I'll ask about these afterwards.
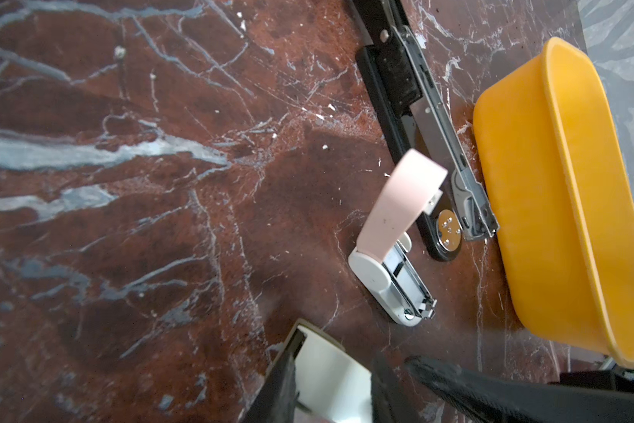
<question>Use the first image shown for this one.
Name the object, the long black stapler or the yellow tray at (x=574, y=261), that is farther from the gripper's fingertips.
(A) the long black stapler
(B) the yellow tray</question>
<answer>(B)</answer>
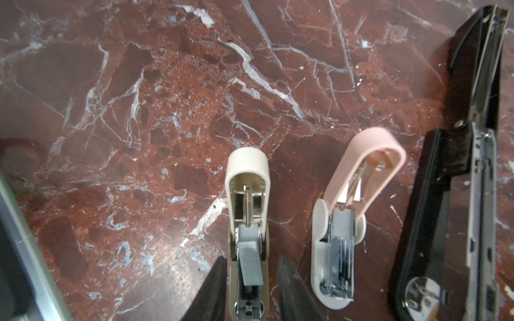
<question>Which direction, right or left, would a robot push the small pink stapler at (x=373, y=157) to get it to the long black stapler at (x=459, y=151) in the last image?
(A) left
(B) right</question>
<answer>(B)</answer>
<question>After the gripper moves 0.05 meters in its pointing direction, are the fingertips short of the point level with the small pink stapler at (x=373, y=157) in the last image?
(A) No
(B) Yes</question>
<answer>(A)</answer>
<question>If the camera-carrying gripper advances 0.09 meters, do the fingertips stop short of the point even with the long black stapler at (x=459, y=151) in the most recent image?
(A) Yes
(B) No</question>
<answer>(B)</answer>
